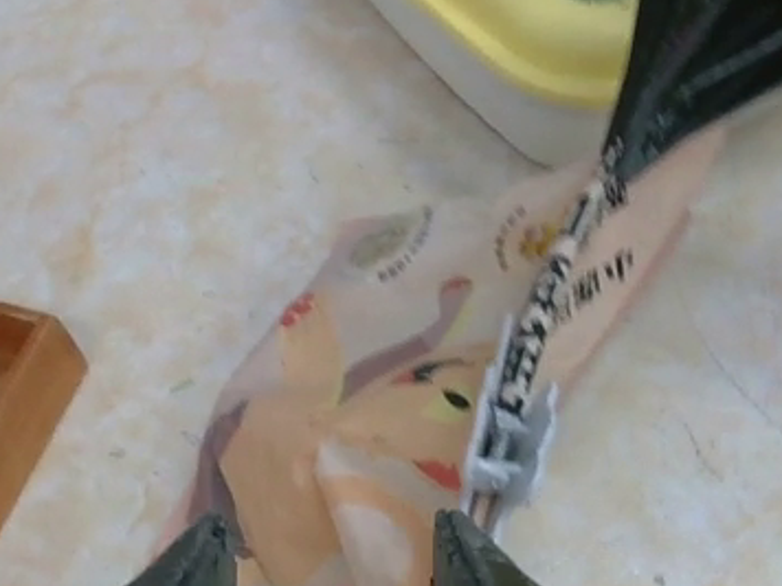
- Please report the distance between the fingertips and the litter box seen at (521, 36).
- ~35.0 centimeters
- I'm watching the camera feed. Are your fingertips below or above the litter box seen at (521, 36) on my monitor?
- below
